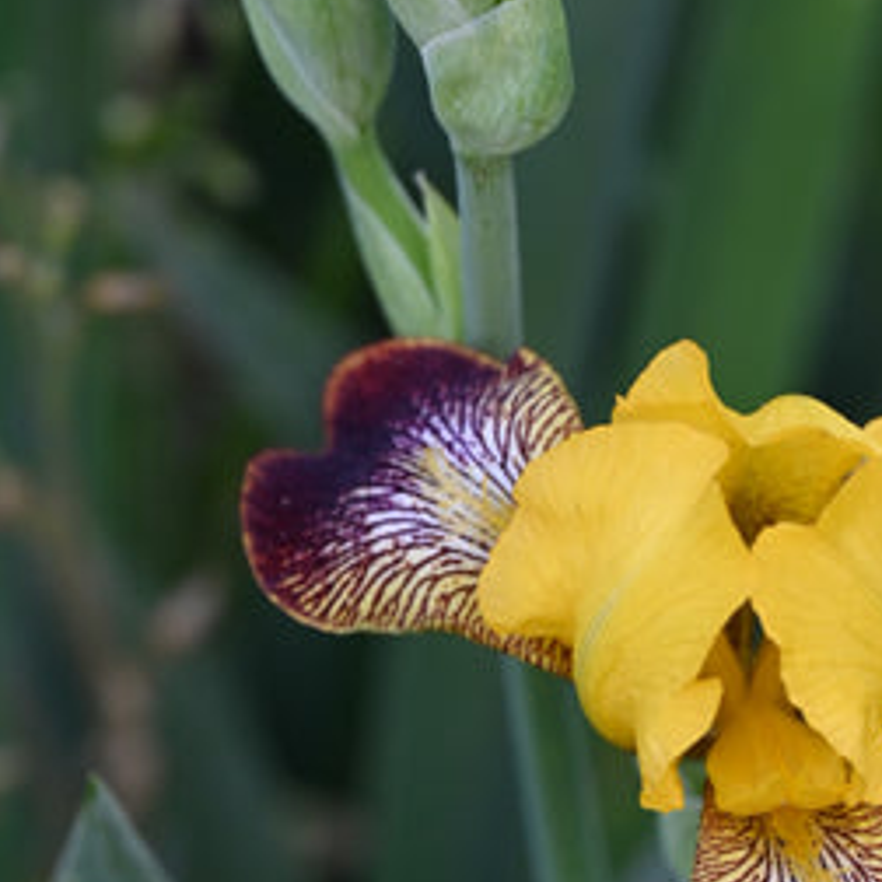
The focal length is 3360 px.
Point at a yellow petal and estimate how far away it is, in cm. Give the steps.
Position in the image: (628, 582)
Endpoints: (603, 428), (663, 806)
Apparent size = √((663 − 603)² + (806 − 428)²) = 383 px
Real size ≈ 3.9 cm
Distance from the camera = focal length × real size / apparent size = 3360 × 3.9 / 383 = 34.2 cm
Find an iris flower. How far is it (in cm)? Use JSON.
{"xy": [764, 691], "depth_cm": 36.4}
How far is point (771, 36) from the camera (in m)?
0.554
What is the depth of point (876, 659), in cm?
34.7
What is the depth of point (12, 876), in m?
0.572
